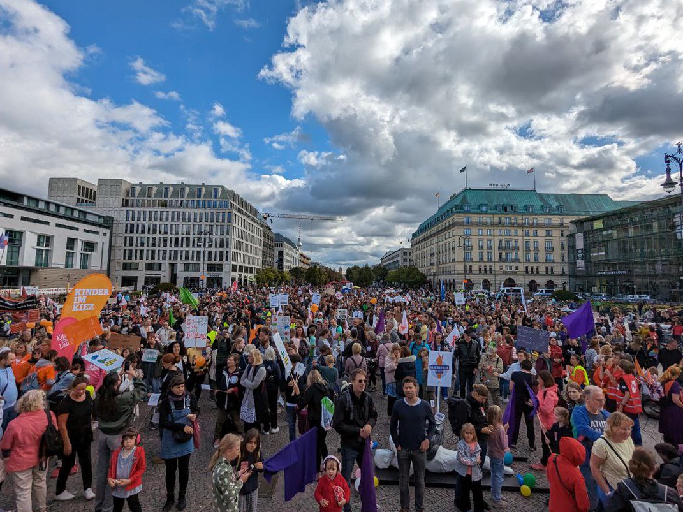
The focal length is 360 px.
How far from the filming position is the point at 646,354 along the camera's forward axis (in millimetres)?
9988

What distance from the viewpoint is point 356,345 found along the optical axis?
25.3ft

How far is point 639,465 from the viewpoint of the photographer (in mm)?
3255

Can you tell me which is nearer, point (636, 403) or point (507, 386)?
point (636, 403)

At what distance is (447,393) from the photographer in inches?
378

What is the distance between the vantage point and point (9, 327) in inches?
544

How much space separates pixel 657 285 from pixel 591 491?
63480mm

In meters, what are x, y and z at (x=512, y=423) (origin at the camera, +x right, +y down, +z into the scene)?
(3.25, 3.17, 6.73)

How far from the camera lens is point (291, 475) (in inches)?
190

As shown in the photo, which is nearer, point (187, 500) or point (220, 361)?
point (187, 500)

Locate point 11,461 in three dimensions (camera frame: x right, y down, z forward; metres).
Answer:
(-4.16, 2.60, 4.77)

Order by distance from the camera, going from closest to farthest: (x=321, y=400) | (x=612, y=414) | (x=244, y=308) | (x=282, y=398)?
(x=612, y=414) → (x=321, y=400) → (x=282, y=398) → (x=244, y=308)

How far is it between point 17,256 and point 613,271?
97.0m

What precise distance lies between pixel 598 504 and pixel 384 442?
4.16 metres

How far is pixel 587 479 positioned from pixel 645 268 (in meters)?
65.5

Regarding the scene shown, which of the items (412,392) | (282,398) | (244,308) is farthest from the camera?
(244,308)

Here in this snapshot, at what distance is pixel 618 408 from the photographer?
6151mm

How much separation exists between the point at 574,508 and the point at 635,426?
3.50m

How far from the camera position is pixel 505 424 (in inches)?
280

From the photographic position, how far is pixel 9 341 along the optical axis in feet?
29.5

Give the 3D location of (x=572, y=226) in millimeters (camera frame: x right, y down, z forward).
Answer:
(49795, -6351, 75283)

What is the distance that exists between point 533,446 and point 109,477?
24.3ft

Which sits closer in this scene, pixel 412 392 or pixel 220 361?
pixel 412 392
